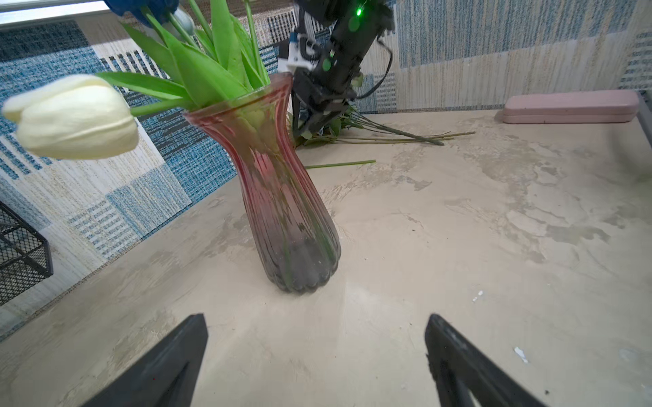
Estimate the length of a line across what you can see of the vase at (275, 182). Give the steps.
Physical size ~ 20.5 cm
Edge pixels: (239, 98), (320, 284)
Apparent size = sqrt((320 - 239)**2 + (284 - 98)**2) = 203 px
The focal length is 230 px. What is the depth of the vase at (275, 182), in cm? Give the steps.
Depth = focal length * physical size / apparent size = 230 * 20.5 / 203 = 23.2 cm
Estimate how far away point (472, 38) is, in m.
0.527
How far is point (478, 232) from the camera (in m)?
0.282
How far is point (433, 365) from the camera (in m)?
0.092
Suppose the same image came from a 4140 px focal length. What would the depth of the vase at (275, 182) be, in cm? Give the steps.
Depth = focal length * physical size / apparent size = 4140 * 20.5 / 203 = 418.1 cm
